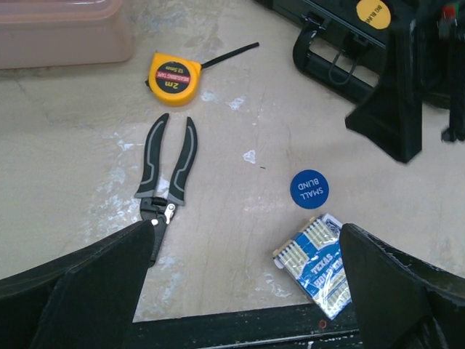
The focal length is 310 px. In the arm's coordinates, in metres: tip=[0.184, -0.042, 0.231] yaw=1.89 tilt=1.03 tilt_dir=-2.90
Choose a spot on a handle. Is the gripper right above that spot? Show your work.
Handle: at (147, 187)
Spot straight below the gripper: (228, 231)
Offset right in the picture ≈ -0.092 m
Offset up in the picture ≈ 0.048 m
Picture right, in the arm's axes = (cos(yaw), sin(yaw)) = (cos(1.89), sin(1.89)) = (-0.314, 0.949)
Picture up, in the arm's axes = (-sin(yaw), cos(yaw)) = (-0.949, -0.314)
Move = offset right × picture right + offset up × picture up = -0.092 × (-0.314, 0.949) + 0.048 × (-0.949, -0.314) = (-0.017, -0.102) m
Target = tip + move = (0.184, -0.042) + (-0.017, -0.102) = (0.167, -0.144) m
Distance to move = √((-0.017)² + (-0.102)²) = 0.103 m
Lined up (within 0.02 m)? 0.103 ≥ 0.02, so no
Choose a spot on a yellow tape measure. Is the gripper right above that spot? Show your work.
Yellow tape measure: at (173, 79)
Spot straight below the gripper: (228, 231)
Offset right in the picture ≈ -0.071 m
Offset up in the picture ≈ 0.174 m
Picture right, in the arm's axes = (cos(yaw), sin(yaw)) = (cos(1.89), sin(1.89)) = (-0.314, 0.949)
Picture up, in the arm's axes = (-sin(yaw), cos(yaw)) = (-0.949, -0.314)
Move = offset right × picture right + offset up × picture up = -0.071 × (-0.314, 0.949) + 0.174 × (-0.949, -0.314) = (-0.143, -0.122) m
Target = tip + move = (0.184, -0.042) + (-0.143, -0.122) = (0.041, -0.164) m
Distance to move = √((-0.143)² + (-0.122)²) = 0.188 m
Lined up (within 0.02 m)? 0.188 ≥ 0.02, so no
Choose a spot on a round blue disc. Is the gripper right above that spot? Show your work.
Round blue disc: at (310, 185)
Spot straight below the gripper: (228, 231)
Offset right in the picture ≈ 0.100 m
Offset up in the picture ≈ 0.058 m
Picture right, in the arm's axes = (cos(yaw), sin(yaw)) = (cos(1.89), sin(1.89)) = (-0.314, 0.949)
Picture up, in the arm's axes = (-sin(yaw), cos(yaw)) = (-0.949, -0.314)
Move = offset right × picture right + offset up × picture up = 0.100 × (-0.314, 0.949) + 0.058 × (-0.949, -0.314) = (-0.086, 0.077) m
Target = tip + move = (0.184, -0.042) + (-0.086, 0.077) = (0.098, 0.035) m
Distance to move = √((-0.086)² + 0.077²) = 0.115 m
Lined up (within 0.02 m)? 0.115 ≥ 0.02, so no
